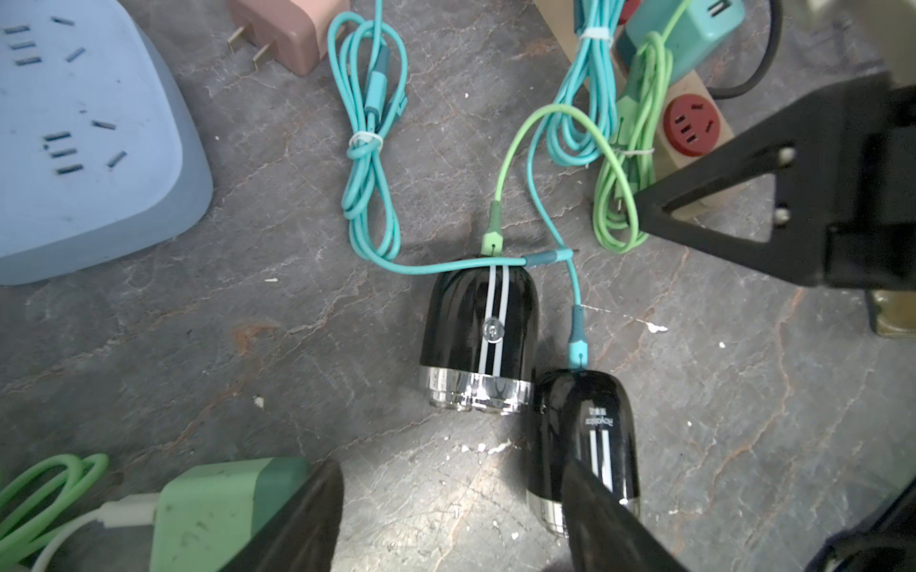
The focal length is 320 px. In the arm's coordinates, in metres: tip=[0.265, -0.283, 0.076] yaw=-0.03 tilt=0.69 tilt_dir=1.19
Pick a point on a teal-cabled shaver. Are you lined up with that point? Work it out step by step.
Teal-cabled shaver: pixel (584, 445)
Where the gripper would land, going straight down: (417, 420)
Offset right in the picture ~ 0.073 m
Offset up in the picture ~ -0.008 m
Picture right, in the arm's axes = (cos(yaw), sin(yaw)) = (cos(-0.03), sin(-0.03)) = (1.000, -0.030)
Picture up, in the arm's axes = (-sin(yaw), cos(yaw)) = (0.030, 1.000)
Move = offset right * picture right + offset up * picture up = 0.073 * (1.000, -0.030) + (-0.008) * (0.030, 1.000) = (0.073, -0.010) m
Goal = tip + move = (0.265, -0.283) + (0.073, -0.010) = (0.338, -0.293) m
Length of the move = sqrt(0.073**2 + (-0.010)**2) = 0.074 m
Lined up (within 0.02 m)? 0.074 >= 0.02, so no
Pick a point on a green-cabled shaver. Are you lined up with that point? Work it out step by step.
Green-cabled shaver: pixel (479, 337)
Where the gripper would land, going straight down: (417, 420)
Offset right in the picture ~ 0.022 m
Offset up in the picture ~ 0.039 m
Picture right, in the arm's axes = (cos(yaw), sin(yaw)) = (cos(-0.03), sin(-0.03)) = (1.000, -0.030)
Picture up, in the arm's axes = (-sin(yaw), cos(yaw)) = (0.030, 1.000)
Move = offset right * picture right + offset up * picture up = 0.022 * (1.000, -0.030) + 0.039 * (0.030, 1.000) = (0.023, 0.038) m
Goal = tip + move = (0.265, -0.283) + (0.023, 0.038) = (0.288, -0.245) m
Length of the move = sqrt(0.023**2 + 0.038**2) = 0.044 m
Lined up (within 0.02 m)? 0.044 >= 0.02, so no
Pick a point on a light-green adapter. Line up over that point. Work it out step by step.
Light-green adapter: pixel (223, 515)
Where the gripper would land, going straight down: (417, 420)
Offset right in the picture ~ -0.074 m
Offset up in the picture ~ -0.021 m
Picture right, in the arm's axes = (cos(yaw), sin(yaw)) = (cos(-0.03), sin(-0.03)) = (1.000, -0.030)
Picture up, in the arm's axes = (-sin(yaw), cos(yaw)) = (0.030, 1.000)
Move = offset right * picture right + offset up * picture up = -0.074 * (1.000, -0.030) + (-0.021) * (0.030, 1.000) = (-0.075, -0.019) m
Goal = tip + move = (0.265, -0.283) + (-0.075, -0.019) = (0.190, -0.302) m
Length of the move = sqrt((-0.075)**2 + (-0.019)**2) = 0.077 m
Lined up before the move (within 0.02 m)? 0.077 >= 0.02, so no
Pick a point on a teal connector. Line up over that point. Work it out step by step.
Teal connector: pixel (576, 342)
Where the gripper would land, going straight down: (417, 420)
Offset right in the picture ~ 0.081 m
Offset up in the picture ~ 0.036 m
Picture right, in the arm's axes = (cos(yaw), sin(yaw)) = (cos(-0.03), sin(-0.03)) = (1.000, -0.030)
Picture up, in the arm's axes = (-sin(yaw), cos(yaw)) = (0.030, 1.000)
Move = offset right * picture right + offset up * picture up = 0.081 * (1.000, -0.030) + 0.036 * (0.030, 1.000) = (0.082, 0.034) m
Goal = tip + move = (0.265, -0.283) + (0.082, 0.034) = (0.347, -0.249) m
Length of the move = sqrt(0.082**2 + 0.034**2) = 0.089 m
Lined up before the move (within 0.02 m)? 0.089 >= 0.02, so no
